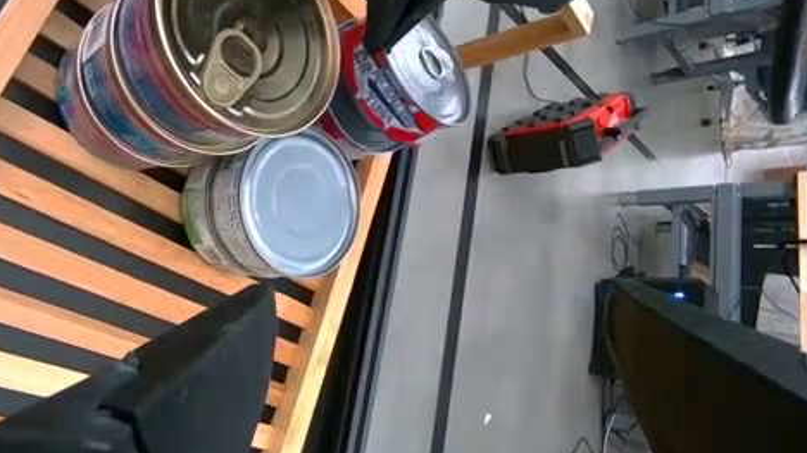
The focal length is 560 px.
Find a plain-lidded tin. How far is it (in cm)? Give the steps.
Position in the image: (292, 205)
Edges: (187, 232), (356, 192)
Apparent size = √((356 − 187)² + (232 − 192)²) = 174 px
Physical size ≈ 10.0 cm
Distance = focal length × physical size ÷ apparent size = 560 × 10.0 ÷ 174 = 32.2 cm
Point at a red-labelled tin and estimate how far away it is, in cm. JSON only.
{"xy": [407, 80], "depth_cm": 32.2}
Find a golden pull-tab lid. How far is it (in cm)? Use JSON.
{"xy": [240, 38], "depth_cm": 22.2}
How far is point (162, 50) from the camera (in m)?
0.200
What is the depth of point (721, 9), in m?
2.701
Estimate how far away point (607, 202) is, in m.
2.838
